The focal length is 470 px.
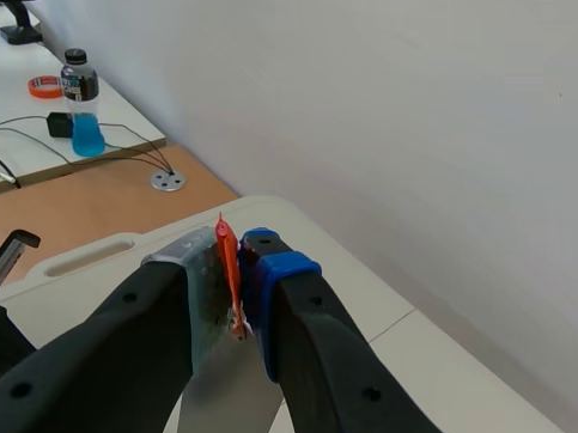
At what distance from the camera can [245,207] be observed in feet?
2.071

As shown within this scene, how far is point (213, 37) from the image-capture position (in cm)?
88.0

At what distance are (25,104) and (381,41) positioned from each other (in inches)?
35.80

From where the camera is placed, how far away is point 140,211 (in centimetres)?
91.5

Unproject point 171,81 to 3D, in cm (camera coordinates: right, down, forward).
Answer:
(-26.0, -29.8, 104.4)

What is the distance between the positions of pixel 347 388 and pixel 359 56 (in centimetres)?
63.8

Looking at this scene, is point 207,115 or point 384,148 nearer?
point 384,148

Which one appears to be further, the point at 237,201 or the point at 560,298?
the point at 237,201

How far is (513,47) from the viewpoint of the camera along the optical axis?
19.54 inches

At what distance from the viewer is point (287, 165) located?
0.844 metres

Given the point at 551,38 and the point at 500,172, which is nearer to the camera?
the point at 551,38

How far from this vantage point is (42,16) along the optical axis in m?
1.522

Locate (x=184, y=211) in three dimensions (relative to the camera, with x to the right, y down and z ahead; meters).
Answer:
(-0.208, -0.010, 0.935)

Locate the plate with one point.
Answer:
(220, 420)

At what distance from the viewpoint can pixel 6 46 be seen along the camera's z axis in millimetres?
1344

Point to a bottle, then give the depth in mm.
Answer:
[80,120], 984 mm

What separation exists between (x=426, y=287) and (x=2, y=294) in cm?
54.6

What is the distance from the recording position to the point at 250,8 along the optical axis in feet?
2.555

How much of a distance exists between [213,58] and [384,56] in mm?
401
